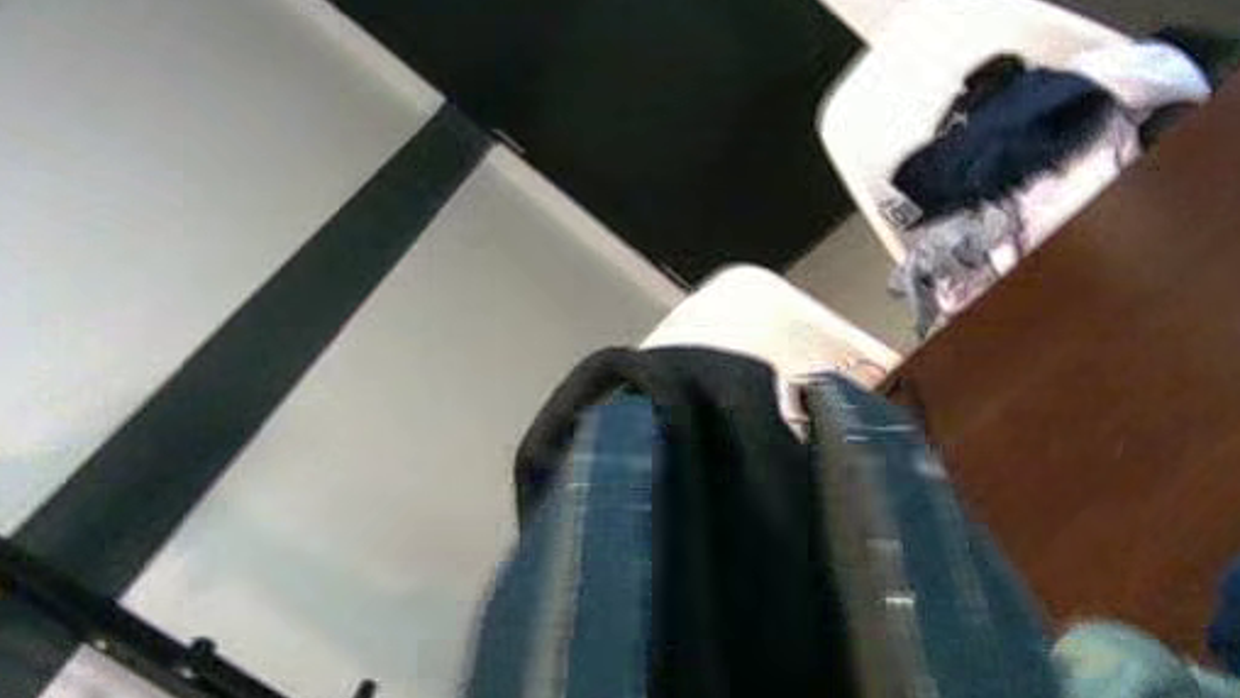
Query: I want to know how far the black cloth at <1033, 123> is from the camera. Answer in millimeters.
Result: Depth: 918mm.
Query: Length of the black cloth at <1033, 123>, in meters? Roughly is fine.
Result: Around 0.20m, longest side.
